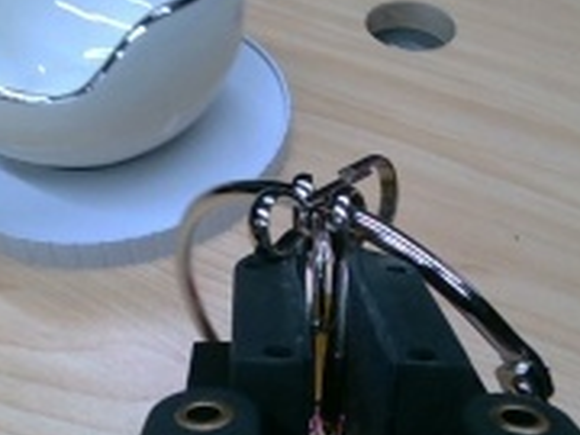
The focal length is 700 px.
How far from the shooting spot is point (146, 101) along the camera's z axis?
9.79 inches

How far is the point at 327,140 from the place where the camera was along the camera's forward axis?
33.5 cm

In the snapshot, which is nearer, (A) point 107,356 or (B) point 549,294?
(A) point 107,356

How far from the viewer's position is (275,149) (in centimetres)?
30.7

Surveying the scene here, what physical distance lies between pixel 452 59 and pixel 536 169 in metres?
0.09

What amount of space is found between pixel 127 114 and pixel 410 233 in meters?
0.12

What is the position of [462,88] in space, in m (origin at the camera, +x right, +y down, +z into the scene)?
(0.087, -0.064, 0.365)

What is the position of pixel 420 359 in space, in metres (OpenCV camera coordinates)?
(0.015, 0.016, 0.079)

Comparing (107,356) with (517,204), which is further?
(517,204)

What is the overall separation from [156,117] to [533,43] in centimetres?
23.4

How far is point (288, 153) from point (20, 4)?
0.13 metres

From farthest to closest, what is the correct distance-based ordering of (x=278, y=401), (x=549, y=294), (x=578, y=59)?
1. (x=578, y=59)
2. (x=549, y=294)
3. (x=278, y=401)

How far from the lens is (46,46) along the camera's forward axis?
1.015 feet

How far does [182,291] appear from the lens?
0.26m

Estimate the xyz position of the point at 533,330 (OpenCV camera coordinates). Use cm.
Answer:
(9.2, 4.3, 26.5)

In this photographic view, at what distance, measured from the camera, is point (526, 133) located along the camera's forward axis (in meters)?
0.34

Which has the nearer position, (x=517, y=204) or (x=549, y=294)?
(x=549, y=294)

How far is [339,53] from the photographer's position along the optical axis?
382mm

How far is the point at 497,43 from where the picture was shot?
393 mm

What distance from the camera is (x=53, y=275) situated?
0.900ft

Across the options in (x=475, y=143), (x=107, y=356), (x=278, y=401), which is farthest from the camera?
(x=475, y=143)

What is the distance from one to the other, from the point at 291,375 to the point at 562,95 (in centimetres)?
32.6

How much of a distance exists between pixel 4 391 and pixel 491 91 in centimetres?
26.8
